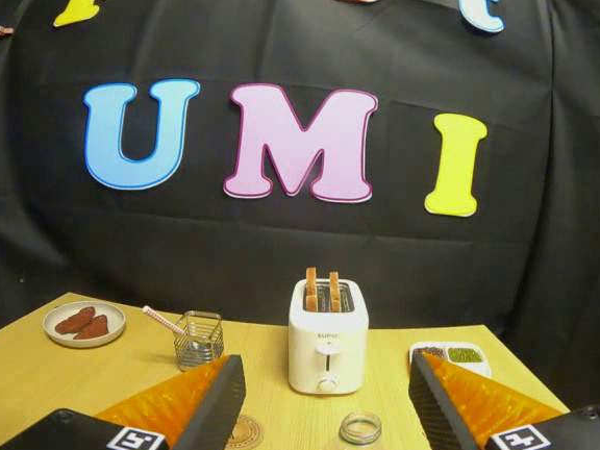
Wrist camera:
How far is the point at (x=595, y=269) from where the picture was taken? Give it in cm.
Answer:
Approximately 69.9 cm
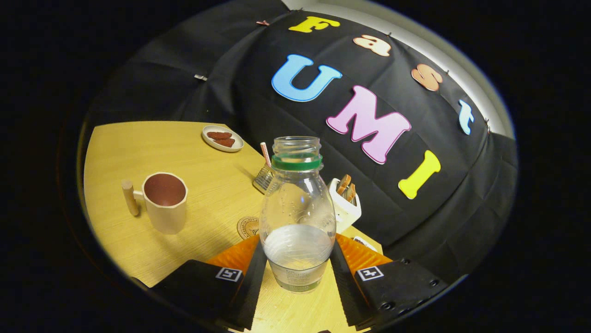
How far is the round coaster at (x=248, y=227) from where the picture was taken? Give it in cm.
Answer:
Approximately 32.6 cm
